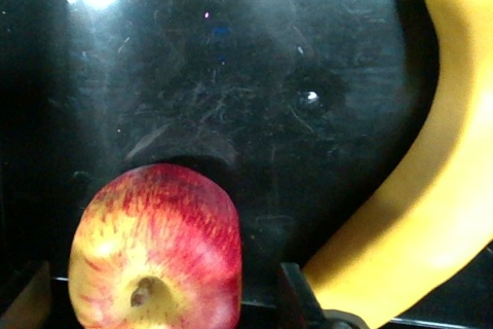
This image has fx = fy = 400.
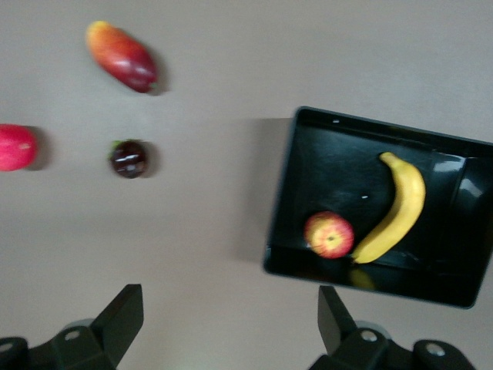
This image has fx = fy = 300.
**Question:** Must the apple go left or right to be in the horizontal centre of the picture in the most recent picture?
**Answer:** left

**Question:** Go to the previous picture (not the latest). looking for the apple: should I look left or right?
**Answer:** left

